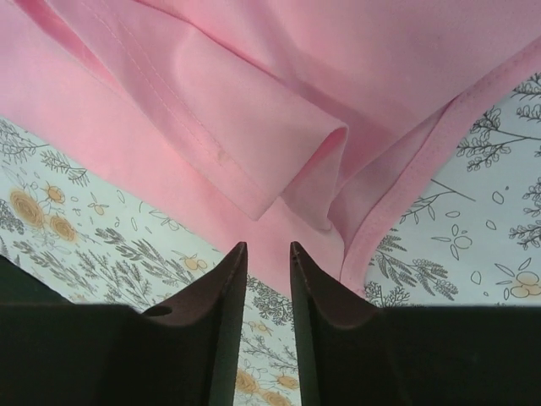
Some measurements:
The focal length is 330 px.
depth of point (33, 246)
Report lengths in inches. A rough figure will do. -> 13 inches
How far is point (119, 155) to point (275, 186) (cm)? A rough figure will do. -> 14 centimeters
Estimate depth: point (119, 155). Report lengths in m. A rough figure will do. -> 0.23 meters
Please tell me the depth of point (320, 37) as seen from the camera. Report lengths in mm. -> 148 millimeters
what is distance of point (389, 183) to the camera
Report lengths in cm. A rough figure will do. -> 17 centimeters
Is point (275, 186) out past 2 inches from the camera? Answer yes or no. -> yes
